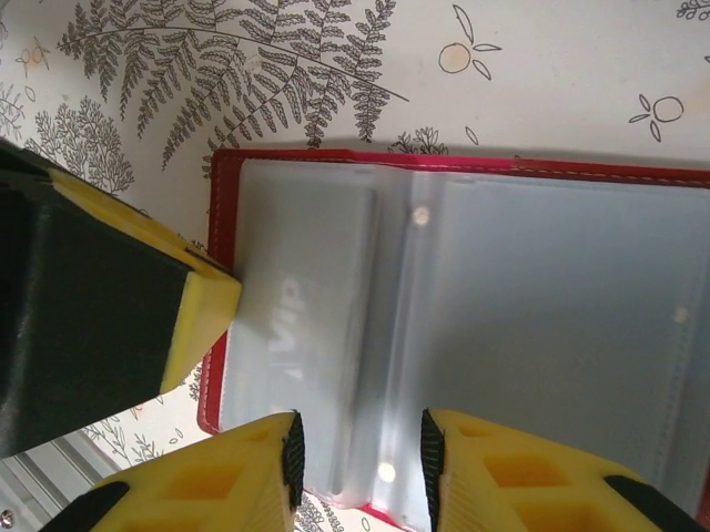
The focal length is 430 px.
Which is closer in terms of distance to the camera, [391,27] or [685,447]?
[685,447]

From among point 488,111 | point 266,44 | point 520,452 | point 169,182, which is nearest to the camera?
point 520,452

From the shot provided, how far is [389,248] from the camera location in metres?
0.123

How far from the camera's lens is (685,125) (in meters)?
0.096

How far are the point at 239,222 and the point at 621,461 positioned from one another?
129 mm

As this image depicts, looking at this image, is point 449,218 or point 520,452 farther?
point 449,218

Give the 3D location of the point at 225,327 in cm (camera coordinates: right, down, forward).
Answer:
(-4.3, 2.0, 14.2)

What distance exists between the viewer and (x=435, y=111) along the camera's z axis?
11.9 centimetres

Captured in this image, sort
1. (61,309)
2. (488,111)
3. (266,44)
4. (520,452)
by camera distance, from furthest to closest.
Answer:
(266,44) → (488,111) → (61,309) → (520,452)

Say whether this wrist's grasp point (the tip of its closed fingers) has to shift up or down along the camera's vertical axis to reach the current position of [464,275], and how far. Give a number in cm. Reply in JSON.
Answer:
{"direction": "up", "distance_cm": 3.3}

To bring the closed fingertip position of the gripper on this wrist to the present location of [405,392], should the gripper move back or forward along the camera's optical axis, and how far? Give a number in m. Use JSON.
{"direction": "forward", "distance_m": 0.033}

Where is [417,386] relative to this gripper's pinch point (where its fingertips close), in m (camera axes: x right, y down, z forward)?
(0.016, -0.001, 0.030)

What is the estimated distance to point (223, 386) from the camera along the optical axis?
16.2 centimetres

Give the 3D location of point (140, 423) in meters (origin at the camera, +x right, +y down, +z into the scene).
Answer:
(-0.094, 0.069, 0.186)

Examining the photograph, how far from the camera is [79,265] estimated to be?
0.090m

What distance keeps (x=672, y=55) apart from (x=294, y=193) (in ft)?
0.327

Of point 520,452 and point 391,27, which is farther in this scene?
point 391,27

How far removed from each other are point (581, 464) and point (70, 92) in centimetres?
22.6

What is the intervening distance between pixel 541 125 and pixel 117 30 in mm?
165

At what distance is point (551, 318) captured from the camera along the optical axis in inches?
4.09

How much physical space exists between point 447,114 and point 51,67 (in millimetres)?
181

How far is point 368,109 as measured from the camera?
12.7 cm

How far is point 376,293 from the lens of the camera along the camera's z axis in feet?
0.409

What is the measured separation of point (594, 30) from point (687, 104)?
2.7 centimetres

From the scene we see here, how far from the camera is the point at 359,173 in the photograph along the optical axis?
0.121m

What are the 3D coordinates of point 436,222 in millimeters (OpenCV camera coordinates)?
(21, -12, 118)

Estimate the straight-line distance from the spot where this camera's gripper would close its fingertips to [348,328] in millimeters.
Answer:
38
